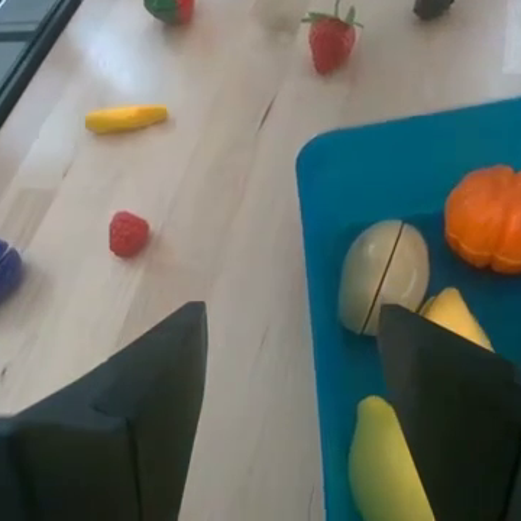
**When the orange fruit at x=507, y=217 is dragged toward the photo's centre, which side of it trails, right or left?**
right

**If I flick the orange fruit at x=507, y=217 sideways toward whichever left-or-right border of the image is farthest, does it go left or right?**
left

